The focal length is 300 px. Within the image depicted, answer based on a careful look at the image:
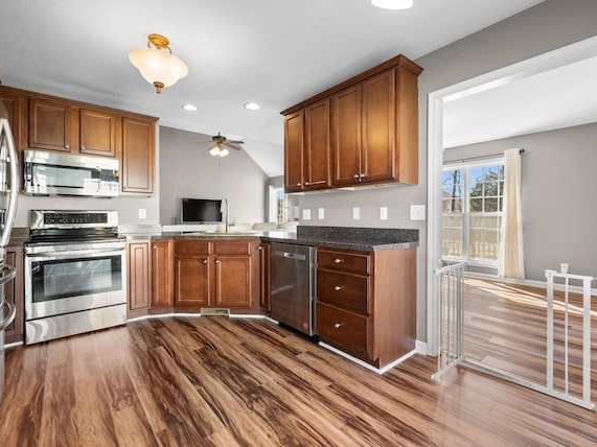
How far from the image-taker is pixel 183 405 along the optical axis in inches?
67.6

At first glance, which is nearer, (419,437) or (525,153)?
(419,437)

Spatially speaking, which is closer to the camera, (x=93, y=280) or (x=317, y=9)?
(x=317, y=9)

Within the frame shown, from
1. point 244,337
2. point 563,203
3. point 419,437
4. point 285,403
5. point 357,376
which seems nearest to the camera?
point 419,437

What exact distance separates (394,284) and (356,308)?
0.34 meters

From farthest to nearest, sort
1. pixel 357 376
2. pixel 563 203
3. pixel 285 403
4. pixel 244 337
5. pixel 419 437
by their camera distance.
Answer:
pixel 563 203 > pixel 244 337 > pixel 357 376 > pixel 285 403 > pixel 419 437

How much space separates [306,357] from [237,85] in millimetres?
2547

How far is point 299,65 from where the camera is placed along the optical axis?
2.55m

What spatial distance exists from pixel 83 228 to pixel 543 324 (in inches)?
187

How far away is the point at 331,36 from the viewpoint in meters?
2.15

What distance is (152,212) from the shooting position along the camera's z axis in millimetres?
3791

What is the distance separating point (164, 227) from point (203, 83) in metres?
4.74

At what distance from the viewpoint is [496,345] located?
2530 millimetres

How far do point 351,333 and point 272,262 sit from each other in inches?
43.9

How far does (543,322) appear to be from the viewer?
3.04m

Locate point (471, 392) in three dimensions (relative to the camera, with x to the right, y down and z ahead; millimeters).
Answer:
(1067, 1045, 1873)

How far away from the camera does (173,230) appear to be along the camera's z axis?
22.9ft

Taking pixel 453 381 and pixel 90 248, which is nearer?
pixel 453 381

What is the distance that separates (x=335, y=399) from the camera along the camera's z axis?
1.79 metres

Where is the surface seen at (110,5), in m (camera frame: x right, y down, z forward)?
(-1.15, -1.33, 1.83)

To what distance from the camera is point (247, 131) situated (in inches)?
179

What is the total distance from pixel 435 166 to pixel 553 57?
0.90 metres

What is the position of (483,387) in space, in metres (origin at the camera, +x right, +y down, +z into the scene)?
(1.17, 1.04, 1.92)
